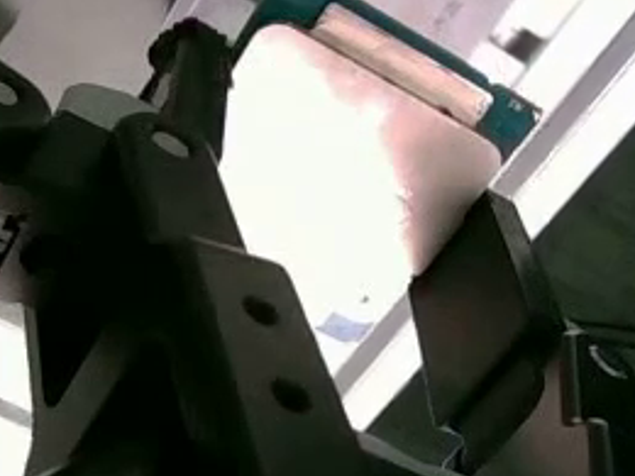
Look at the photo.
Behind the spot at (120,328), at a greater camera distance, sits the spot at (560,140), by 18.4 cm.
The direct distance between the spot at (191,438) and the spot at (120,328) works out to 2.0 cm.
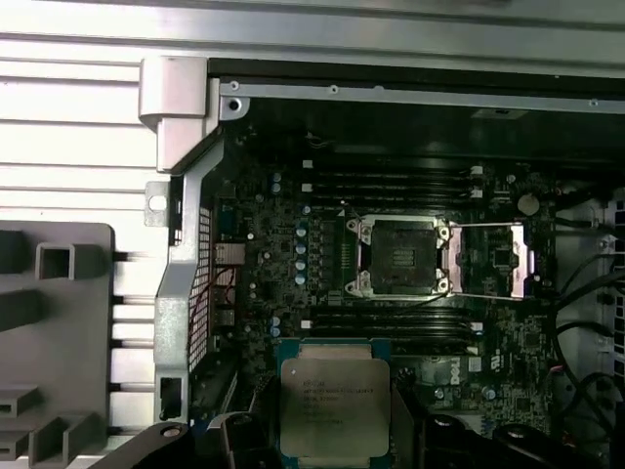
The direct distance between the spot at (24,414) and the spot at (187,39) works out to 36.9 cm.
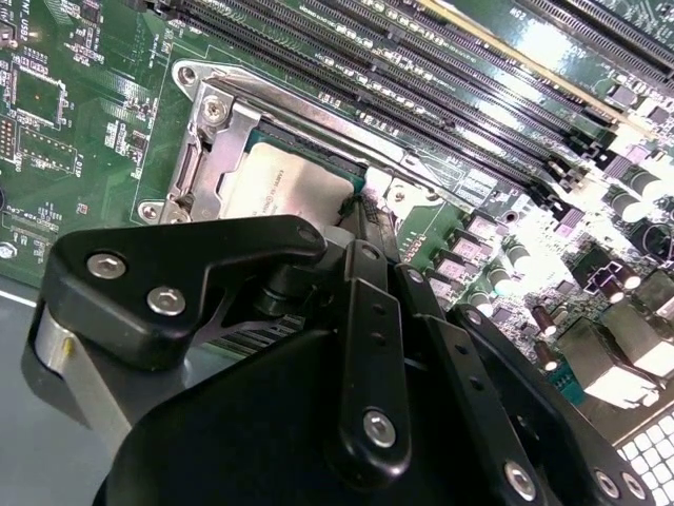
The direct distance between the spot at (122,154) and the spot at (167,250) works out to 8.9 cm.
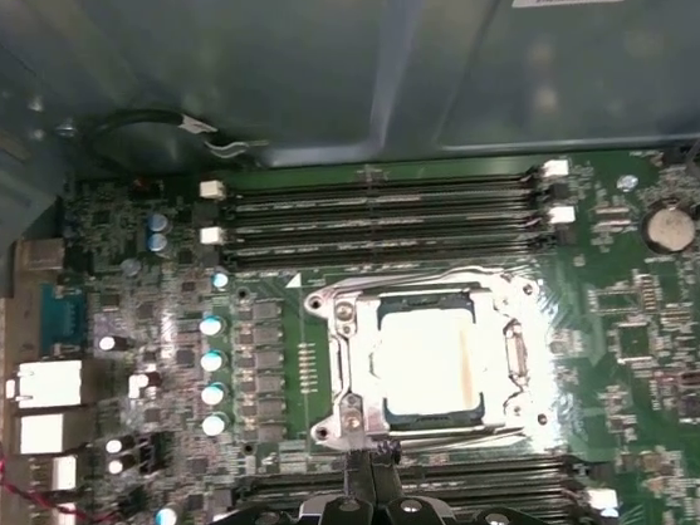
The direct distance between the spot at (219,152) and the spot at (226,165) works out to 1.5 cm.
